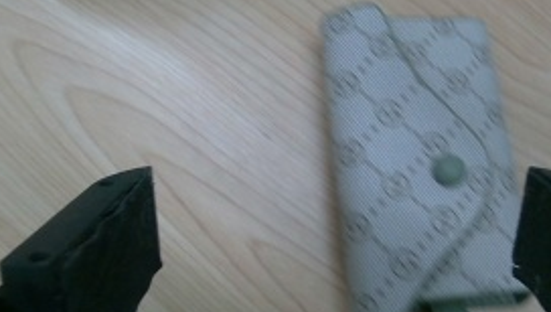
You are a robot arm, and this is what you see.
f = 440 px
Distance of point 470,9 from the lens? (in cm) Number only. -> 18
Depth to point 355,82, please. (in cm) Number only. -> 14
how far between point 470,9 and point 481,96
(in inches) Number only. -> 2
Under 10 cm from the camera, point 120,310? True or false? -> true
